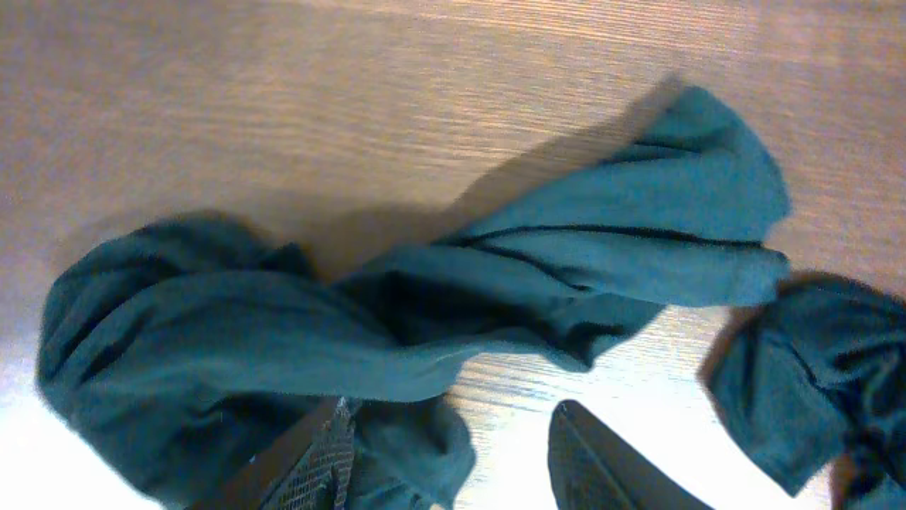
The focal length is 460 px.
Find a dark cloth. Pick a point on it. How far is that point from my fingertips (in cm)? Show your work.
Where the fingertips would meet: at (448, 423), depth ~ 9.5 cm
Dark cloth: at (200, 339), depth ~ 25.2 cm
Ahead = object depth - fingertip depth = 25.2 - 9.5 = 15.7 cm
Right of the fingertips ~ -13.7 cm
Down from the fingertips ~ 1.2 cm
Distance = sqrt(ahead**2 + right**2 + down**2) = sqrt(15.7**2 + (-13.7)**2 + 1.2**2) = 20.9 cm
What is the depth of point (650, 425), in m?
0.328
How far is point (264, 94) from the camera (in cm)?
33.2
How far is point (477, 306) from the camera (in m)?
0.312
